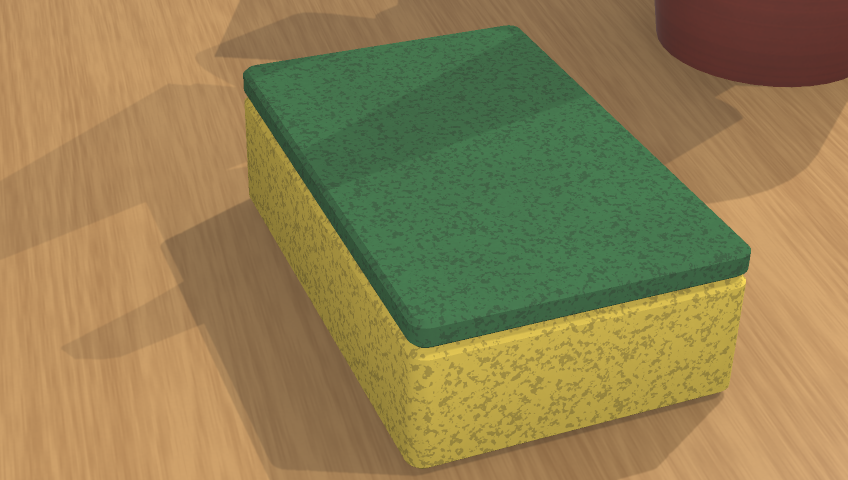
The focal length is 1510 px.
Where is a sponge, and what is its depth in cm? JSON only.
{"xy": [488, 241], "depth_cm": 28.5}
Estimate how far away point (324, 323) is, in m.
0.318
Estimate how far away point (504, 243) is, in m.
0.285
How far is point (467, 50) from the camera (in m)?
0.354
